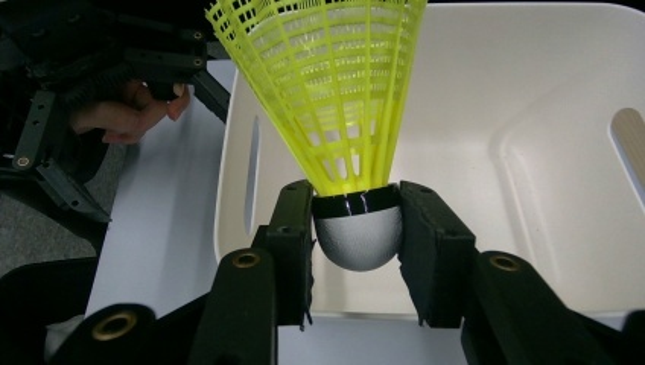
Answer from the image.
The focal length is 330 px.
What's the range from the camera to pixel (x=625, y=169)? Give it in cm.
about 22.5 centimetres
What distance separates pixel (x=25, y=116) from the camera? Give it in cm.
about 18.9 centimetres
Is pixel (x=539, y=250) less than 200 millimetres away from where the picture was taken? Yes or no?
no
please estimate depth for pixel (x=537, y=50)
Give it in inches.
about 9.7 inches
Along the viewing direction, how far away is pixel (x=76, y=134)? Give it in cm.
about 21.7 centimetres
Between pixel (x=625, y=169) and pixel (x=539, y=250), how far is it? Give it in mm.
about 90 millimetres
